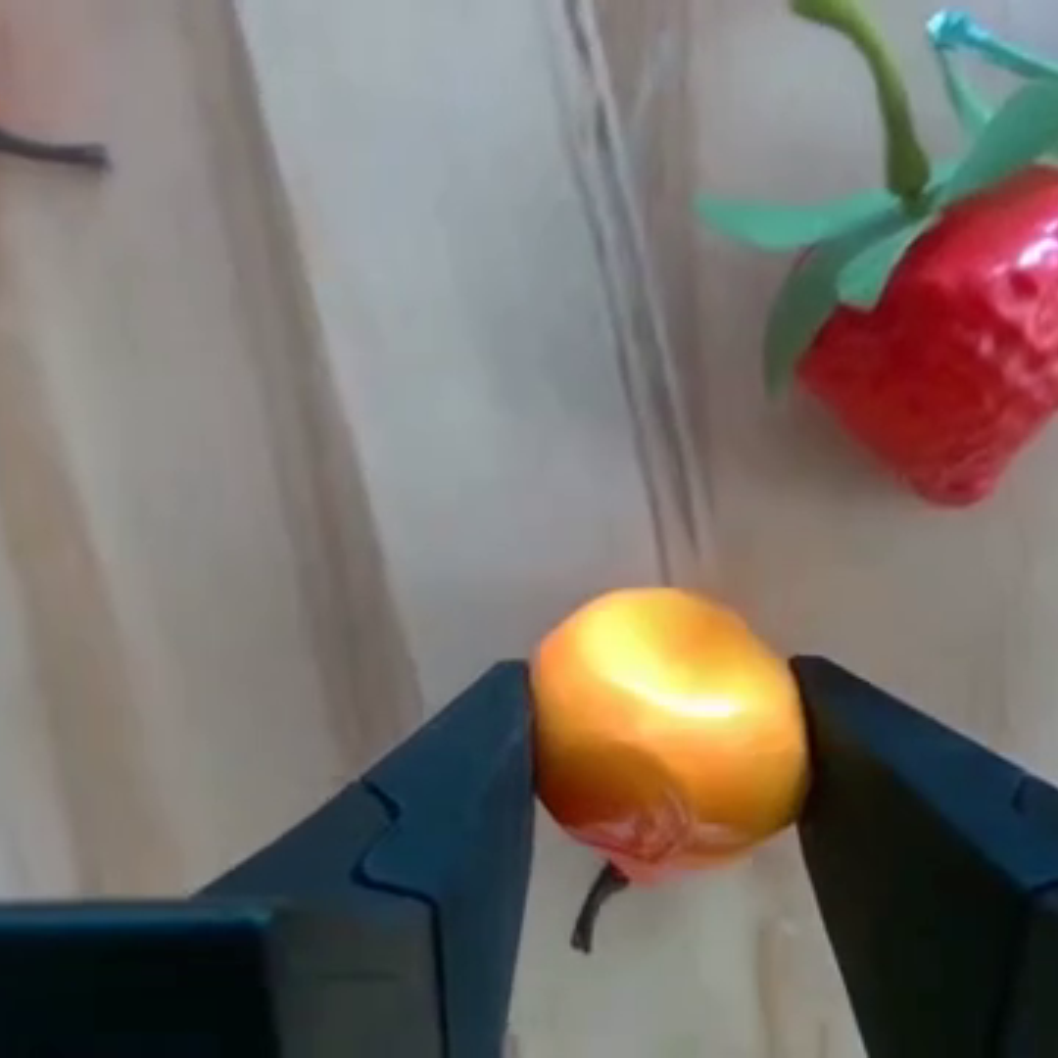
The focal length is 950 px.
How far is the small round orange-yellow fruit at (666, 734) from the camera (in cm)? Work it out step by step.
Actual size ≈ 2.8 cm
Edge pixels: (632, 589), (699, 869)
Size in pixels = √((699 − 632)² + (869 − 589)²) = 288 px
Depth = focal length × actual size ÷ size in pixels = 950 × 2.8 ÷ 288 = 9.2 cm
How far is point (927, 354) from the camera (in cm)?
8.4
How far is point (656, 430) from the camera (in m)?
0.12
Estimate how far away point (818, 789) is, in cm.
9.1
